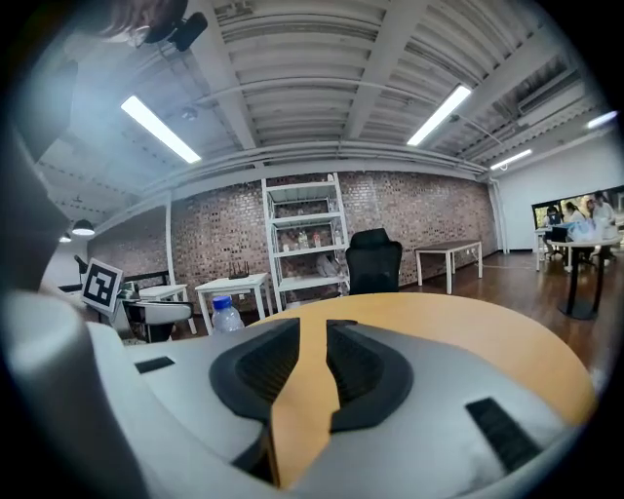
The point at (377, 243) appears at a camera distance of 1.1 metres.
Out of the point at (191, 153) and the point at (437, 178), the one further from the camera is the point at (437, 178).
In this image, the depth of the point at (305, 210) is roughly 2.3 metres.
The distance between the lens and the point at (216, 244) is 2.2 metres.
